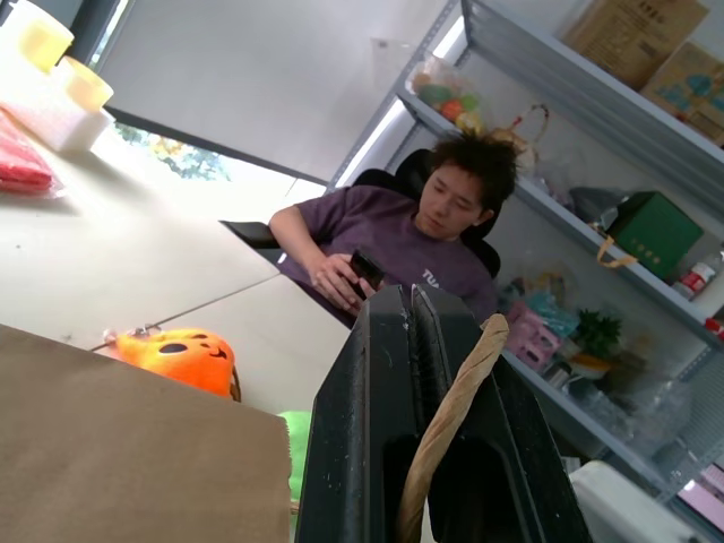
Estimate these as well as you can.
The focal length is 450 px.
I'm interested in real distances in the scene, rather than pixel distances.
direct distance the spot at pixel [589, 44]–the spot at pixel [247, 277]: 146.1 cm
the spot at pixel [57, 322] / the spot at pixel [438, 192] distance: 91.1 cm
depth to the spot at pixel [438, 192]: 110.2 cm
the spot at pixel [7, 239] ↔ the spot at pixel [78, 330] distance: 11.2 cm
